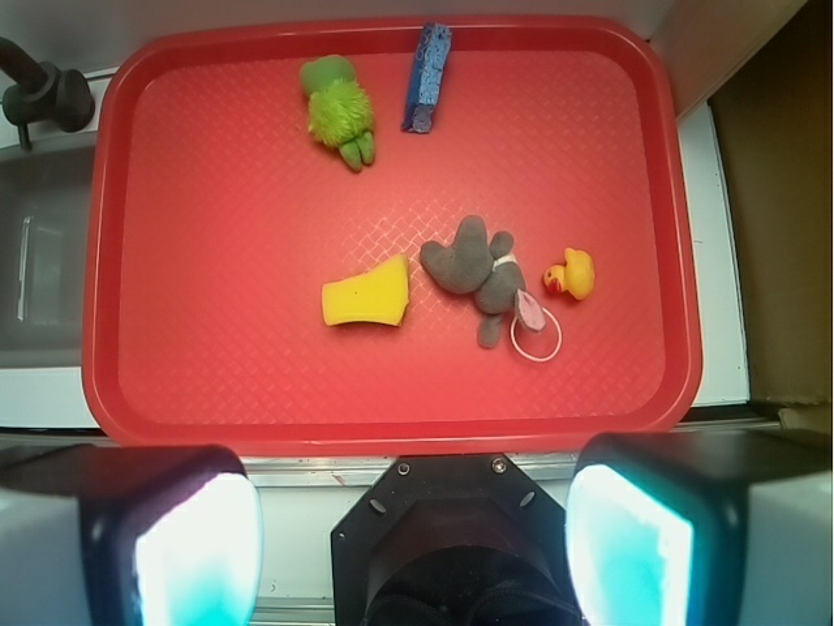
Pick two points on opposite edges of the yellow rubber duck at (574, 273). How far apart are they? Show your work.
Physical size ≈ 2.8 cm
Opposite edges: (550, 267), (594, 279)
Size in pixels = √((594 - 550)² + (279 - 267)²) = 46 px
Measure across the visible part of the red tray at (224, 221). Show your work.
Physical size ≈ 41.5 cm
Opposite edges: (88, 243), (688, 230)
Size in pixels = √((688 - 88)² + (243 - 230)²) = 600 px
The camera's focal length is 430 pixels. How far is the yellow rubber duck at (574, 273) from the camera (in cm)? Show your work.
Distance from the camera = focal length × physical size / size in pixels = 430 × 2.8 / 46 = 26.2 cm
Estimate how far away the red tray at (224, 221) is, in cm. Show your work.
Distance from the camera = focal length × physical size / size in pixels = 430 × 41.5 / 600 = 29.7 cm
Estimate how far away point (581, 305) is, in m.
0.29
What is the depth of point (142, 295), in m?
0.30
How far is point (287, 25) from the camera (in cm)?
29.9
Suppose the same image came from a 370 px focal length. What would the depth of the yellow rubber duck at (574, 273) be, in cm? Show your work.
Distance from the camera = focal length × physical size / size in pixels = 370 × 2.8 / 46 = 22.5 cm
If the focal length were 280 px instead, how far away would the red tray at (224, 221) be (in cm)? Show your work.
Distance from the camera = focal length × physical size / size in pixels = 280 × 41.5 / 600 = 19.4 cm
